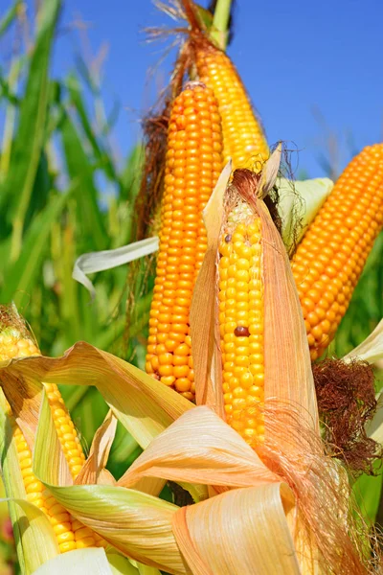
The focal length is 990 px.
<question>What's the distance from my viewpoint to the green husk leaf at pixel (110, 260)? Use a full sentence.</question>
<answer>The z-distance from the camera to the green husk leaf at pixel (110, 260) is 0.657 metres.</answer>
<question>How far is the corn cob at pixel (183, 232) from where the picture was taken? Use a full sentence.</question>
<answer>Along the camera's viewing axis, the corn cob at pixel (183, 232) is 0.559 metres out.</answer>
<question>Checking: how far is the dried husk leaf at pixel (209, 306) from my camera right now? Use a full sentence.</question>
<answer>In camera coordinates, the dried husk leaf at pixel (209, 306) has a depth of 0.478 metres.</answer>
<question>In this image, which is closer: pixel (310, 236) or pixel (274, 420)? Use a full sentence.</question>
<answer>For pixel (310, 236) versus pixel (274, 420), closer to the camera is pixel (274, 420).</answer>
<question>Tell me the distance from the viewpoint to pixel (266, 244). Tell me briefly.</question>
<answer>The image puts pixel (266, 244) at a depth of 0.473 metres.</answer>
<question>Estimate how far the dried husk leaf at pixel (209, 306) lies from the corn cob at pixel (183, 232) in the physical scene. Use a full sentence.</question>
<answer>The actual distance between the corn cob at pixel (183, 232) and the dried husk leaf at pixel (209, 306) is close to 0.091 metres.</answer>
